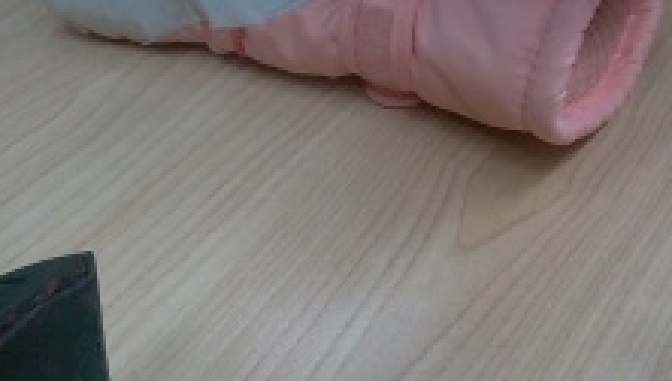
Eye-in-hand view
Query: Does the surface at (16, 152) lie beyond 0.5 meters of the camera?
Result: No
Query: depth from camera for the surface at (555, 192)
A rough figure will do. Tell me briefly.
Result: About 0.16 meters from the camera.
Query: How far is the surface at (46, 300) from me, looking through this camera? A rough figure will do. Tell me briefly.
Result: Maybe 0.07 meters.
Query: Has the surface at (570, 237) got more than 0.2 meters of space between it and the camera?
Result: No
